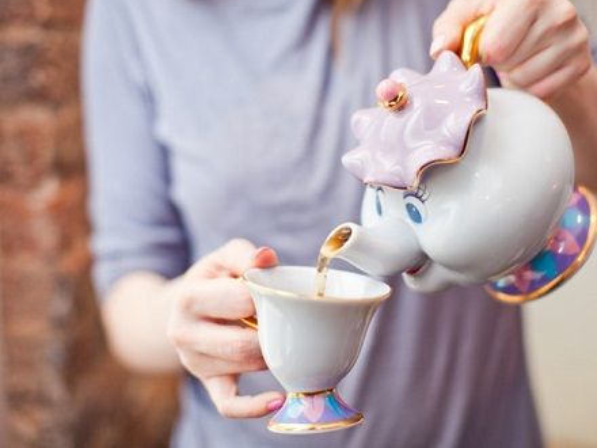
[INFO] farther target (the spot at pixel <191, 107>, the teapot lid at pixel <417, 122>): The spot at pixel <191, 107>
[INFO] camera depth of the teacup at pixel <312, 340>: 63.6 centimeters
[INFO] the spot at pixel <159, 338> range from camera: 92.0 centimeters
